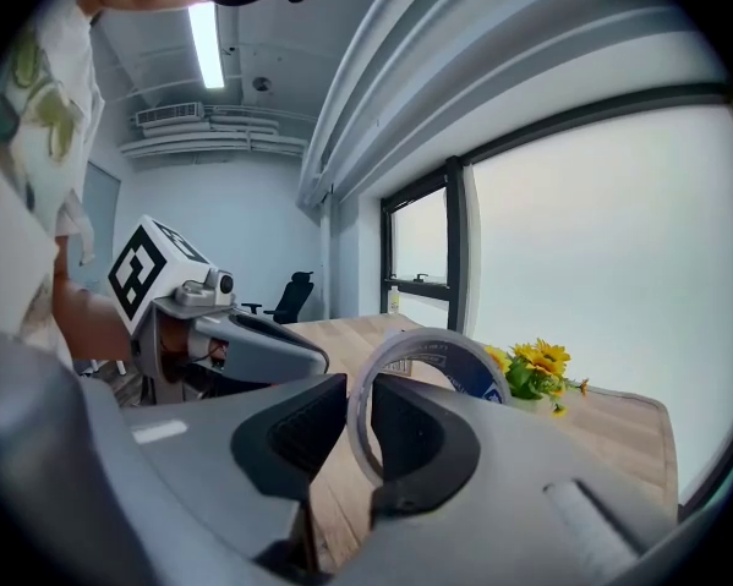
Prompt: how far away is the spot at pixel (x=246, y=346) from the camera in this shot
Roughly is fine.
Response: 11cm

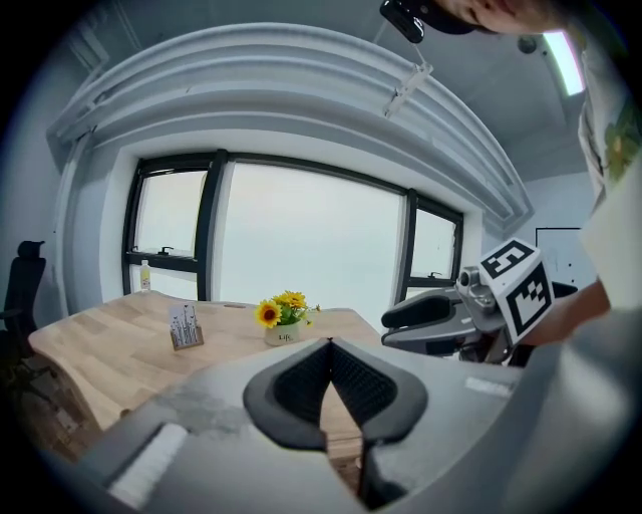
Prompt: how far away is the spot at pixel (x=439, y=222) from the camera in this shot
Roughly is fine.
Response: 137cm

